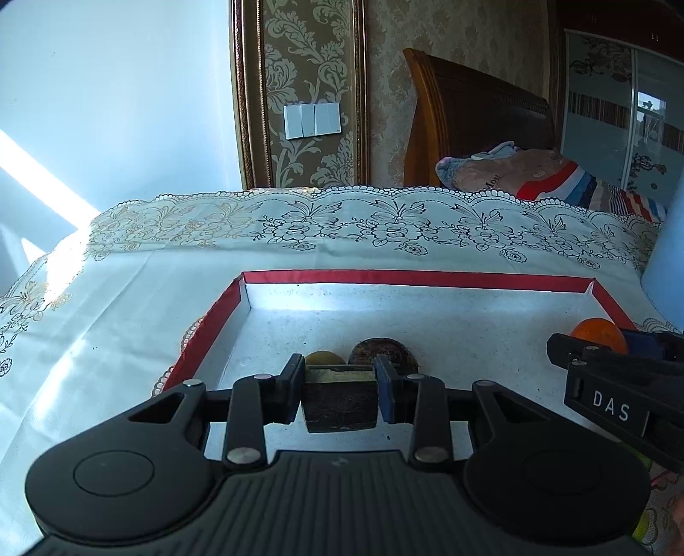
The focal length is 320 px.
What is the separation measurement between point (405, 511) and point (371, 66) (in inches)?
43.64

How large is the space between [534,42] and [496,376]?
2.612 meters

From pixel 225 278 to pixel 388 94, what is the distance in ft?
3.151

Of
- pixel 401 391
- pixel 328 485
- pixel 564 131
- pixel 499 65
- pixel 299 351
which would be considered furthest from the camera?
pixel 564 131

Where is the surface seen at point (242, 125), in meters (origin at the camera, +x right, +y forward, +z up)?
(-0.224, 0.655, 0.367)

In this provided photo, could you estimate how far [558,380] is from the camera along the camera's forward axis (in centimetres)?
18.1

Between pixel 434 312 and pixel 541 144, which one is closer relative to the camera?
pixel 434 312

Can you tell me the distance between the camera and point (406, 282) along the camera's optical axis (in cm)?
24.5

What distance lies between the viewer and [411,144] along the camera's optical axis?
1.065 meters

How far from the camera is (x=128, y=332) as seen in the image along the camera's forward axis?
235 millimetres

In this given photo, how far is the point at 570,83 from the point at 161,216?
382.4 cm

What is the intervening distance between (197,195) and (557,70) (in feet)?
10.005

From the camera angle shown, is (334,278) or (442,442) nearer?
(442,442)

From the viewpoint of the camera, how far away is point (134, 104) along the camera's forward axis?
53.2cm

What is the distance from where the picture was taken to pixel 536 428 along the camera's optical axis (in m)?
0.061

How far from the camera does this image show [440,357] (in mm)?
210

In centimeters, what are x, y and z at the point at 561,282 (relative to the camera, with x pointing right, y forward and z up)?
(19.6, 23.4, 0.1)

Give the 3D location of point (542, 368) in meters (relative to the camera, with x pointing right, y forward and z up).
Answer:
(0.147, 0.192, -0.060)

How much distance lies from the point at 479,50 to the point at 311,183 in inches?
47.20

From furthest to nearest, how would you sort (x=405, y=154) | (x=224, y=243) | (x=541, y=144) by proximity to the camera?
(x=541, y=144)
(x=405, y=154)
(x=224, y=243)

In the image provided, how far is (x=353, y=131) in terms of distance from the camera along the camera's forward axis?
2.872ft

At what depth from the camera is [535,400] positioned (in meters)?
0.171

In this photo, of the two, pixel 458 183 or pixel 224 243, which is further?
pixel 458 183
